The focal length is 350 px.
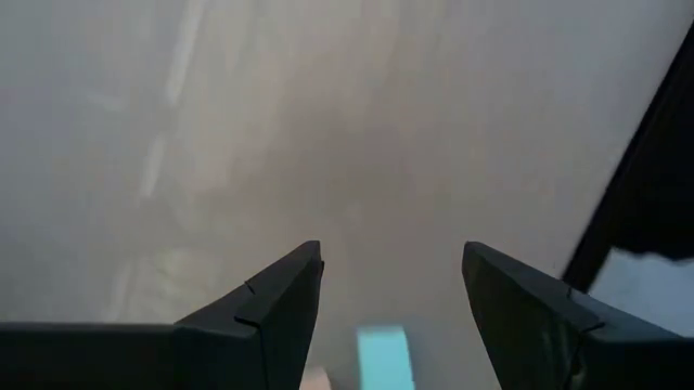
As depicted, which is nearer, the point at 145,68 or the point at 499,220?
the point at 145,68

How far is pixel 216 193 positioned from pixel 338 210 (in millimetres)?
66

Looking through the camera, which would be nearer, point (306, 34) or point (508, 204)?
point (306, 34)

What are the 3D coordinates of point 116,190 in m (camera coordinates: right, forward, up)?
(-0.120, 0.179, 0.004)

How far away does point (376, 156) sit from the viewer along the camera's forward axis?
192 mm

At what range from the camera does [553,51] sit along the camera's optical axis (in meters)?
0.192

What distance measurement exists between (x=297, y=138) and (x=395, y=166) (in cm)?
5.5

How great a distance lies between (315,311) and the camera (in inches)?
3.83

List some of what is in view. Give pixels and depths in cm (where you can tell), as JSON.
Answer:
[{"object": "teal block", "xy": [382, 355], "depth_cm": 20.9}, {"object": "tan block", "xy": [316, 378]}]

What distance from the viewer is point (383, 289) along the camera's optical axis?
0.209 meters

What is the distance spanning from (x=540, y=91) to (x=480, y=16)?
0.176 ft

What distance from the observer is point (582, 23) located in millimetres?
191

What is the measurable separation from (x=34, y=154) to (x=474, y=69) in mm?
229

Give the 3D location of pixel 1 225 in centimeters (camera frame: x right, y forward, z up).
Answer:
(-17.6, 17.6, -1.4)

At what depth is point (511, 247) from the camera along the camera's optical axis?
0.700 ft

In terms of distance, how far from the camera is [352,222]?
0.199 m

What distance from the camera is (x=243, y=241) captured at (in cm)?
19.3

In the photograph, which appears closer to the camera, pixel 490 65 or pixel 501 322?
pixel 501 322
